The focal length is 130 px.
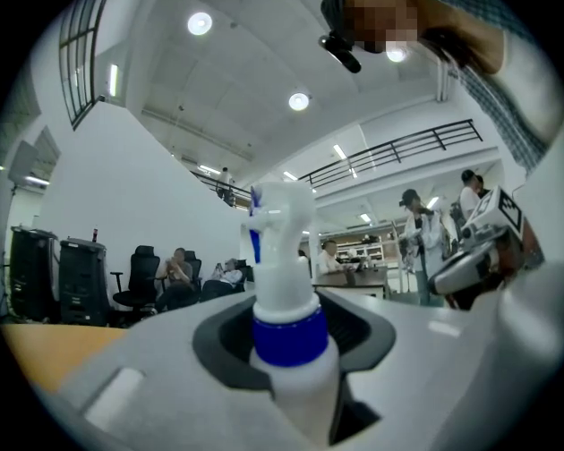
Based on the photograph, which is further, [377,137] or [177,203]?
[377,137]

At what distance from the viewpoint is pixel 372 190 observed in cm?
248.8

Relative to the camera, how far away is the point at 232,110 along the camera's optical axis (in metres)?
3.247

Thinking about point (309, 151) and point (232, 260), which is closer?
point (232, 260)

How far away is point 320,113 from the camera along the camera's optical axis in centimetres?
337.5

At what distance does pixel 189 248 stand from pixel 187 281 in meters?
0.558

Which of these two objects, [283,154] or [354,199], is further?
[283,154]

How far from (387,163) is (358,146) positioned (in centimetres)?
265.4

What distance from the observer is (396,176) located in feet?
7.096

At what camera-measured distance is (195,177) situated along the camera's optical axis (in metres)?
2.154

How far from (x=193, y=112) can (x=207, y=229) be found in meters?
3.956

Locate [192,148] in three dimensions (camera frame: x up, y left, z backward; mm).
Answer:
(2947, 3419, -4210)

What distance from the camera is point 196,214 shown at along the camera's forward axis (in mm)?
2070

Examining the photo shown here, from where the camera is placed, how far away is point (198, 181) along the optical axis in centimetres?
218.8

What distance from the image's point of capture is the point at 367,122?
276.3 centimetres

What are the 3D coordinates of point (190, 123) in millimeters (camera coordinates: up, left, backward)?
(3394, 3072, -3335)

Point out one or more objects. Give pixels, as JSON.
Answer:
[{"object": "blue collar", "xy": [285, 338]}]

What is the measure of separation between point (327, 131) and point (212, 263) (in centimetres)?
439.4
